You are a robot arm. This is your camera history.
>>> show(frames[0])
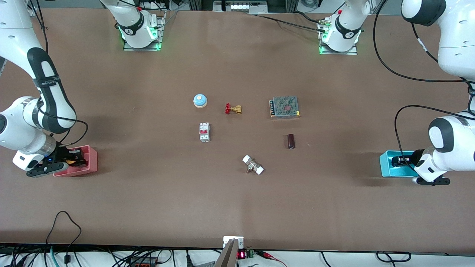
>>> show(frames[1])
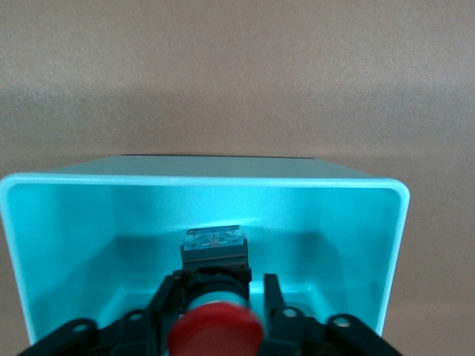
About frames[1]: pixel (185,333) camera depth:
99 millimetres.
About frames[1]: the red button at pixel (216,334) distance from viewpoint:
99 millimetres.
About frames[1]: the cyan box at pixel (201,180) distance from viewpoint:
99 millimetres.
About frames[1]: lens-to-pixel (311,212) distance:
178 millimetres.
